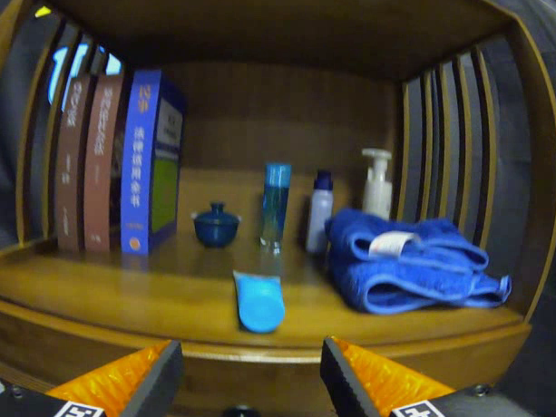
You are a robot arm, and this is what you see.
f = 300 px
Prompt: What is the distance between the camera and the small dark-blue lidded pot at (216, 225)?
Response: ~385 mm

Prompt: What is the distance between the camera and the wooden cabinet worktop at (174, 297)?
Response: ~226 mm

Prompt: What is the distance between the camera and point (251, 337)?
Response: ~175 mm

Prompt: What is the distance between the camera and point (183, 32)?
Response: ~348 mm

